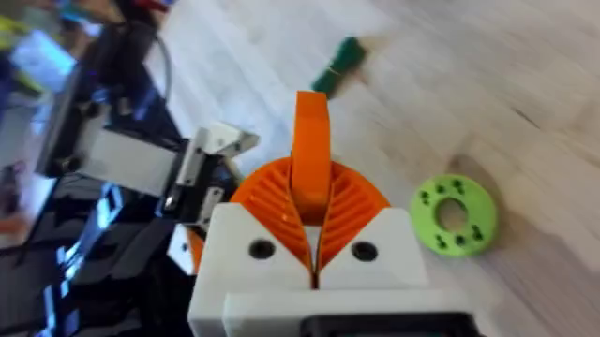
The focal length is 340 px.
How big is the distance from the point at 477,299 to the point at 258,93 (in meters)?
0.476

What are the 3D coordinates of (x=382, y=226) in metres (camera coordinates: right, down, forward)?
(0.034, 0.027, 0.148)

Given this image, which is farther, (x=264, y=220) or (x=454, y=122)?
(x=454, y=122)

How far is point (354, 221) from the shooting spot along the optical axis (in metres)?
0.159

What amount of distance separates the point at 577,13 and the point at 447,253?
285mm

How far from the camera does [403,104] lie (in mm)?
458

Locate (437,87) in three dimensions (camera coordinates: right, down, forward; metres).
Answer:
(0.169, -0.096, 0.433)

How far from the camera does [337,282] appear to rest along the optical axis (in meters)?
0.122

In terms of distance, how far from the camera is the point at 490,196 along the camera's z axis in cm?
37.5

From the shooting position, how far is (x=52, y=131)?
0.363 metres

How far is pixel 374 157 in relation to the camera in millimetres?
471

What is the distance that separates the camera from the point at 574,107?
0.343 meters

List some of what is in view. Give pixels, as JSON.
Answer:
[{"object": "smooth orange wedge", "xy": [311, 149]}]

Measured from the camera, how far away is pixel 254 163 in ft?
2.026

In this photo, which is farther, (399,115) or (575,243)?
(399,115)

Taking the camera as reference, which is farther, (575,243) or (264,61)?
(264,61)

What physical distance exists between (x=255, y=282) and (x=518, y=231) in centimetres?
33.4

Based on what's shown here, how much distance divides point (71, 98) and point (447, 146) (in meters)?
0.424
